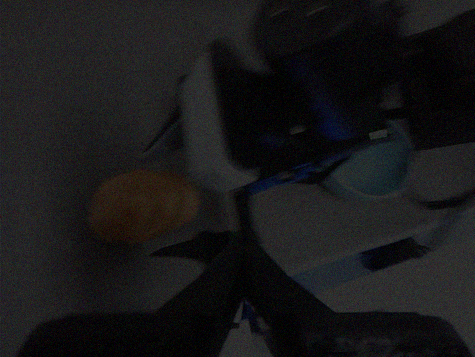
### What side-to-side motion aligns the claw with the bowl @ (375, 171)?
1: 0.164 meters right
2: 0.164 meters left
1

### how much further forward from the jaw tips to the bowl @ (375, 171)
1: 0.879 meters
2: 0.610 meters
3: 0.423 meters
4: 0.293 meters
4

